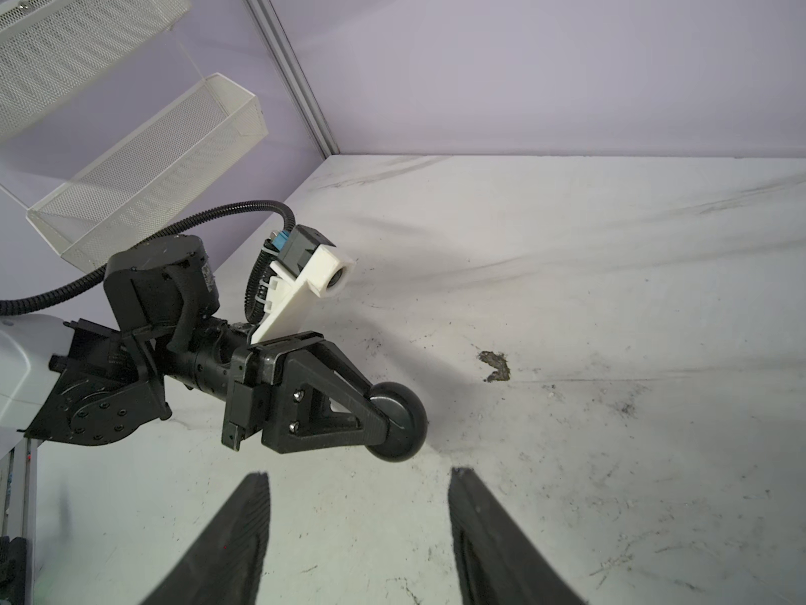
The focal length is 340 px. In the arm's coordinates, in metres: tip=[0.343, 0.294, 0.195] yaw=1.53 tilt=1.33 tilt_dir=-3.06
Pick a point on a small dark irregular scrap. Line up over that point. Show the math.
Small dark irregular scrap: at (495, 364)
Where the gripper would land: (481, 601)
Gap right in the picture ≈ 0.050 m
Gap up in the picture ≈ 0.142 m
Picture right, in the arm's axes = (cos(yaw), sin(yaw)) = (cos(1.53), sin(1.53)) = (0.041, 0.999)
Picture up, in the arm's axes = (-sin(yaw), cos(yaw)) = (-0.999, 0.041)
Move = gap right × picture right + gap up × picture up = 0.050 × (0.041, 0.999) + 0.142 × (-0.999, 0.041) = (-0.140, 0.056) m
Target = tip + move = (0.343, 0.294) + (-0.140, 0.056) = (0.203, 0.350) m
Length of the move = √((-0.140)² + 0.056²) = 0.151 m
Lined up already (within 0.02 m)? 0.151 ≥ 0.02, so no
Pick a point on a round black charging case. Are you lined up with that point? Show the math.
Round black charging case: at (397, 427)
Where the gripper would land: (481, 601)
Gap right in the picture ≈ -0.022 m
Gap up in the picture ≈ 0.075 m
Picture right, in the arm's axes = (cos(yaw), sin(yaw)) = (cos(1.53), sin(1.53)) = (0.041, 0.999)
Picture up, in the arm's axes = (-sin(yaw), cos(yaw)) = (-0.999, 0.041)
Move = gap right × picture right + gap up × picture up = -0.022 × (0.041, 0.999) + 0.075 × (-0.999, 0.041) = (-0.076, -0.019) m
Target = tip + move = (0.343, 0.294) + (-0.076, -0.019) = (0.267, 0.275) m
Length of the move = √((-0.076)² + (-0.019)²) = 0.078 m
Lined up (within 0.02 m)? 0.078 ≥ 0.02, so no
